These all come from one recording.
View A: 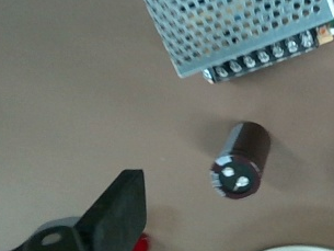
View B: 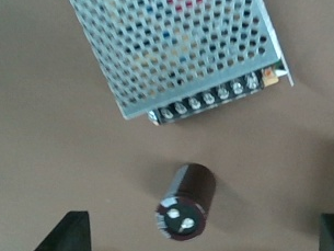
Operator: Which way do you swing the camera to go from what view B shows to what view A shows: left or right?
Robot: left
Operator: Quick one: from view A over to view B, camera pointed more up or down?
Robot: up
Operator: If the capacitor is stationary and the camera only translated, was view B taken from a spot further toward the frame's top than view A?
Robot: yes
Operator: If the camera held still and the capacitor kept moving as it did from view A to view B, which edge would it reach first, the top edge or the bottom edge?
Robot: the bottom edge
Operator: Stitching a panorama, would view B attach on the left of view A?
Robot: no
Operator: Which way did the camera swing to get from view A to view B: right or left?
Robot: right
